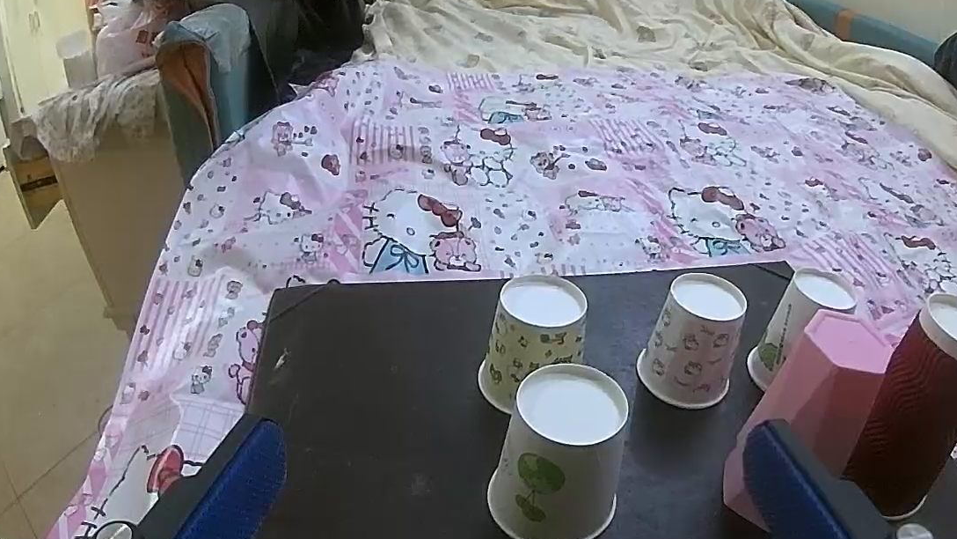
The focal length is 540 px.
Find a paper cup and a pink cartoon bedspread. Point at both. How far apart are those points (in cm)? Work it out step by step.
Paper cup: pixel (551, 497), depth ≈ 24.0 cm
Pink cartoon bedspread: pixel (394, 170), depth ≈ 61.9 cm
Offset across the image ≈ 27.0 cm
Depth offset = 61.9 - 24.0 = 37.9 cm
Total distance = √(offset across the image² + depth offset²) = √(27.0² + 37.9²) = 46.5 cm
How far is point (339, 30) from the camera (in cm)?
116.7
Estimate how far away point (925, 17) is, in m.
0.936
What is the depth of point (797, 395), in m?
0.235
